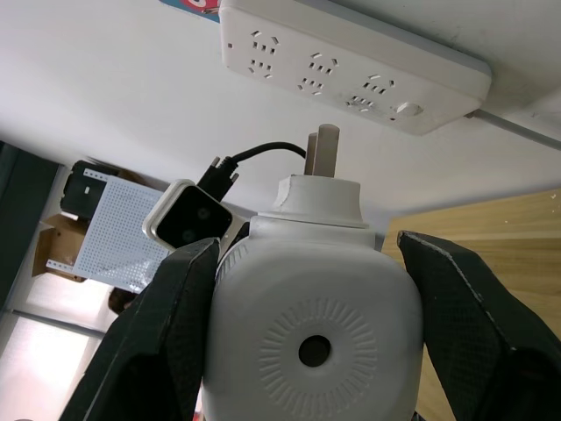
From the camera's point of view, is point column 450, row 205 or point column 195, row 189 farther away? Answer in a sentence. Point column 450, row 205 is farther.
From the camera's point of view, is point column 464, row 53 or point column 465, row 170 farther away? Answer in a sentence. Point column 465, row 170 is farther.
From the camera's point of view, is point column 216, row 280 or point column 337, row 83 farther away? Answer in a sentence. Point column 337, row 83 is farther.
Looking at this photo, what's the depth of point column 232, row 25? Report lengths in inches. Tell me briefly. About 9 inches.
